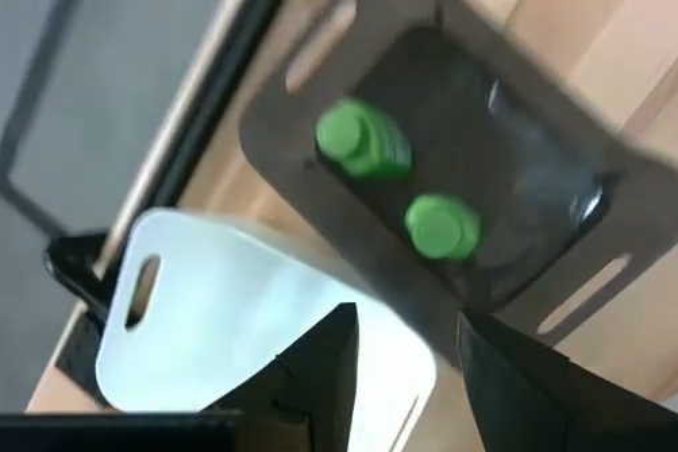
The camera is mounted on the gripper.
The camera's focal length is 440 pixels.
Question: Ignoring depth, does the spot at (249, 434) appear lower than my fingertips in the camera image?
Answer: yes

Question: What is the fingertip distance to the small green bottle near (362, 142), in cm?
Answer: 11.6 cm

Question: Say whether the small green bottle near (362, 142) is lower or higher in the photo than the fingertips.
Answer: higher

